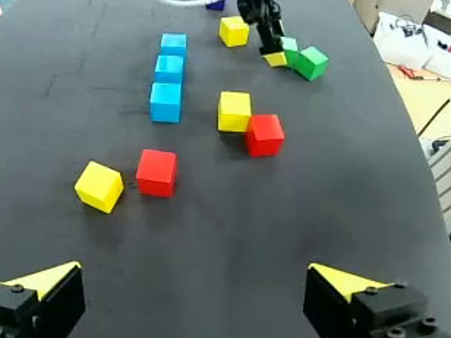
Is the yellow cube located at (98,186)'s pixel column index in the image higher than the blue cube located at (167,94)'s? no
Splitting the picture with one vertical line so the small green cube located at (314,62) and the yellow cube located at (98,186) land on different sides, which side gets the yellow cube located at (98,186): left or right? left
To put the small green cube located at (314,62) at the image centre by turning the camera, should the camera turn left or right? right
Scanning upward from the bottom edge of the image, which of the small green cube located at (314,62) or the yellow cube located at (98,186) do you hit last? the small green cube
